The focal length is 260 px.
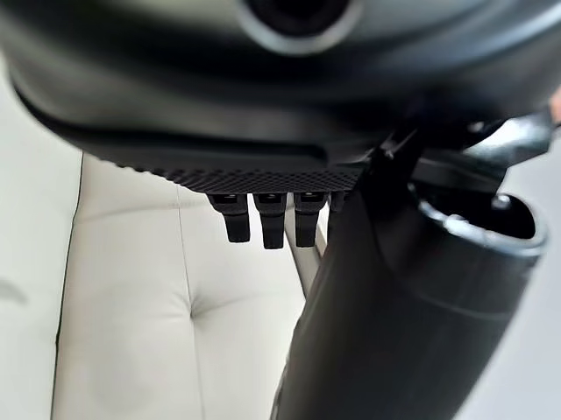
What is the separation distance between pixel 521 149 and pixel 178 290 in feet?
1.735

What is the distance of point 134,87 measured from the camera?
0.167ft

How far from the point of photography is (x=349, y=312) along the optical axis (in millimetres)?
75

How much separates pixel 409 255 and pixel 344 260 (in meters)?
0.019

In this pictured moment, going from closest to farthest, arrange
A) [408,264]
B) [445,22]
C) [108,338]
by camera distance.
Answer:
[445,22] < [408,264] < [108,338]

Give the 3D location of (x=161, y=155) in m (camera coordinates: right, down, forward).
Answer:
(-0.033, -0.016, 0.066)

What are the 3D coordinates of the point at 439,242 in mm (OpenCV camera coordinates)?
(32, 5, 58)

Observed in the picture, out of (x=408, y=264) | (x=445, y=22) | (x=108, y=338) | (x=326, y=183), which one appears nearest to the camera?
(x=445, y=22)

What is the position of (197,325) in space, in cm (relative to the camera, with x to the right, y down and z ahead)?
(-17.0, 18.8, 47.2)

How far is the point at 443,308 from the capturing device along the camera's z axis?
0.061 m

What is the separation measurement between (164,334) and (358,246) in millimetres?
486

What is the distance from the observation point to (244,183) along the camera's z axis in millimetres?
88

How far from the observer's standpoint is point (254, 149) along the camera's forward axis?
6.3 centimetres

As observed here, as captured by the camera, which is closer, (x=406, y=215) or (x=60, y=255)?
(x=406, y=215)

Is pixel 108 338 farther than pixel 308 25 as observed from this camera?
Yes

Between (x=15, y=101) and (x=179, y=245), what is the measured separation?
0.389 m

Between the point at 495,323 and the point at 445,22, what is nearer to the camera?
the point at 445,22

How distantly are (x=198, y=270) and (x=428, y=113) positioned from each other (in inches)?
20.69

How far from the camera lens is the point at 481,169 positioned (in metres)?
0.061

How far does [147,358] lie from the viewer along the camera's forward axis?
1.408 ft

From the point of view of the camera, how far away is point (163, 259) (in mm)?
515

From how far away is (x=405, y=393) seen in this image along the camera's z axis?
7.3 cm

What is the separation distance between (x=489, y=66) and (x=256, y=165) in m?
0.052
